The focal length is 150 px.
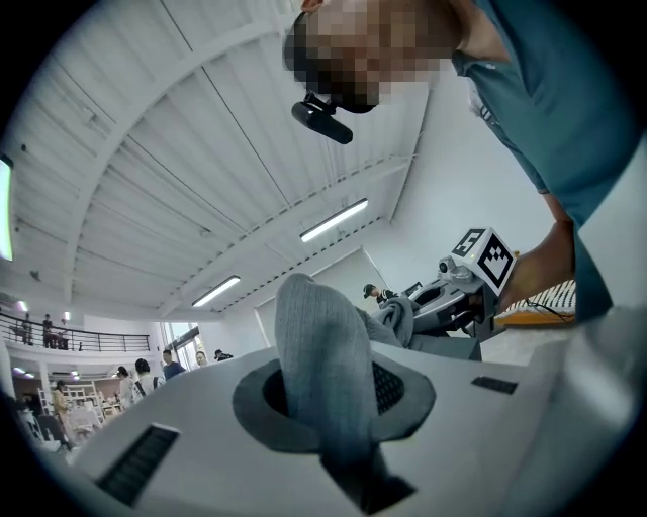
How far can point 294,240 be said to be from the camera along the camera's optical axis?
2866 millimetres

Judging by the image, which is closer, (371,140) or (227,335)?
(371,140)

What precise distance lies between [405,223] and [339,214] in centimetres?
214.5

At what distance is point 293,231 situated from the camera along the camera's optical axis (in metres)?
2.589

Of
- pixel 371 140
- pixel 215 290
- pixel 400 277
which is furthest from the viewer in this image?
pixel 400 277

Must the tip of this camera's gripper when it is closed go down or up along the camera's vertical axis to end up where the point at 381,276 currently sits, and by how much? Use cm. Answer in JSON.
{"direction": "down", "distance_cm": 34.9}

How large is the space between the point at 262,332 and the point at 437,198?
4.839 meters

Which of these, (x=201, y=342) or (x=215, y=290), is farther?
(x=201, y=342)

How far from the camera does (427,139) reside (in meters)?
1.592

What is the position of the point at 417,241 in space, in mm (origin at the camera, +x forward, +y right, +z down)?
(3306, 2175, -427)

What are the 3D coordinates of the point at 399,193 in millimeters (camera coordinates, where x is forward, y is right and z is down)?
(2736, 1483, -1333)

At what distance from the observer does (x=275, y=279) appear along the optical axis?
3952 millimetres

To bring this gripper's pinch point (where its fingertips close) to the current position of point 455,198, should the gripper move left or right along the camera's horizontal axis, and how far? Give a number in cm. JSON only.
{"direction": "right", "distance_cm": 188.6}

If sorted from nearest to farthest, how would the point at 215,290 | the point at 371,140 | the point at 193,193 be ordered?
1. the point at 193,193
2. the point at 371,140
3. the point at 215,290

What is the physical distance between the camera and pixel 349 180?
205.3 cm

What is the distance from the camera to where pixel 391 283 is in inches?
136.23

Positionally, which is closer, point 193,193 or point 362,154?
point 193,193

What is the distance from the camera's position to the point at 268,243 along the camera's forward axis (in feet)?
8.274

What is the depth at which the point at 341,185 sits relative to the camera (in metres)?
2.052

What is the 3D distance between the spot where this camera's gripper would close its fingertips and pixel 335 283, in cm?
377.7

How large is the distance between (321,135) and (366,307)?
3.478 meters

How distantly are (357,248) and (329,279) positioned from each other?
1.066 meters

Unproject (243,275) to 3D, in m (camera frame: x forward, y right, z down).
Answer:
(2.944, -1.723, 0.325)

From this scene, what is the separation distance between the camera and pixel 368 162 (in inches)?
77.42

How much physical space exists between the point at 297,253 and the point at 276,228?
4.566 ft

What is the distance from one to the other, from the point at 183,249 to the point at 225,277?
118.5 cm

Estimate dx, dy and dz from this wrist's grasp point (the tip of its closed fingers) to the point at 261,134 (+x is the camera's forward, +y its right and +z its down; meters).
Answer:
(0.952, -0.576, -1.159)
